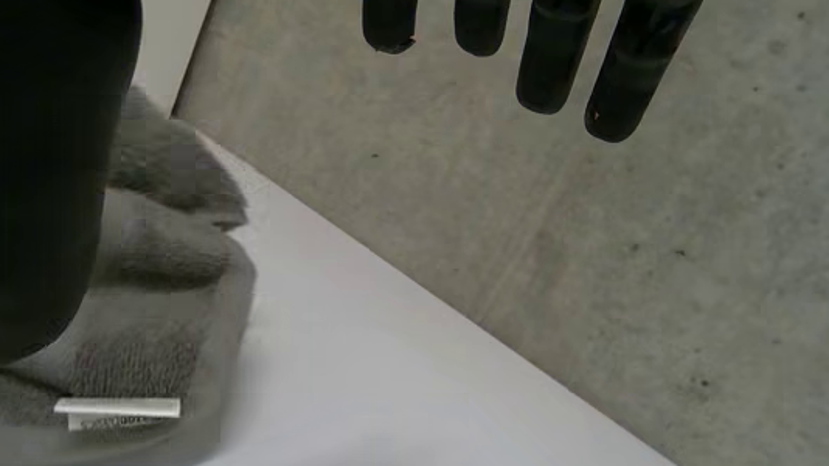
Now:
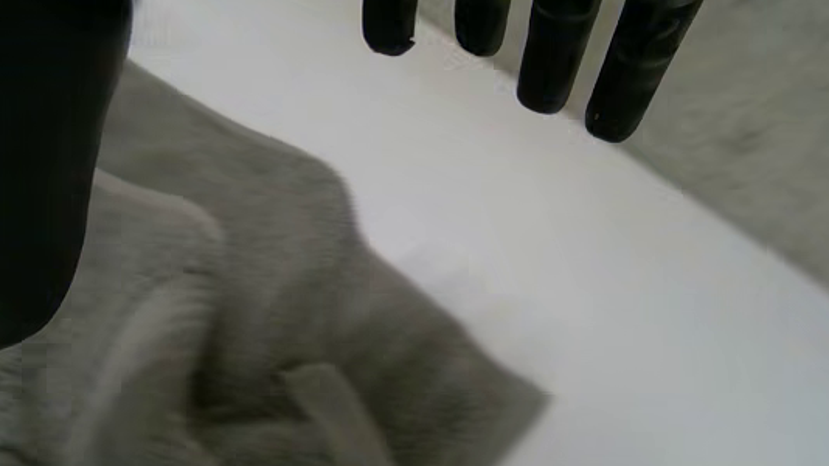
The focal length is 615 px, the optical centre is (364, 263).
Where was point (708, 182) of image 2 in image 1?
[668, 431]
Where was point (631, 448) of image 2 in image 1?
out of view
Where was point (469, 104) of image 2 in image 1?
[417, 340]
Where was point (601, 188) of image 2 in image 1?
[559, 437]
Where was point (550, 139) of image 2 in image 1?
[502, 379]
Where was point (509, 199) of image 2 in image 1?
[462, 451]
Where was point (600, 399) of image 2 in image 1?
out of view
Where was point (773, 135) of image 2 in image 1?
[729, 386]
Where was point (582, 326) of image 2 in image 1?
out of view
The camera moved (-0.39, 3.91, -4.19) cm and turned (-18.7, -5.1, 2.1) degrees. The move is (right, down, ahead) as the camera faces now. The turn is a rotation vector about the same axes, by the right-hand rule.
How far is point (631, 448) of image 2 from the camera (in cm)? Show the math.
Match in image 1: out of view, so can't triangulate
Estimated depth: about 39.3 cm
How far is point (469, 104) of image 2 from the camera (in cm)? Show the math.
Match in image 1: (417, 340)
Lens distortion: small
Without the rotation = (417, 340) rotated by (18.7, 5.1, -2.1) degrees = (473, 134)
Parallax in y = 134 - 104 = 30 px
Pixels from centre = 134 - 263 = -129 px
Depth = (focal length * move down - pixels from centre * move ahead) / parallax = (615 * 3.91 - (-129) * (-4.19)) / 30 = (2404.65 - 540.51) / 30 = 1864.14 / 30 = 62.1 cm
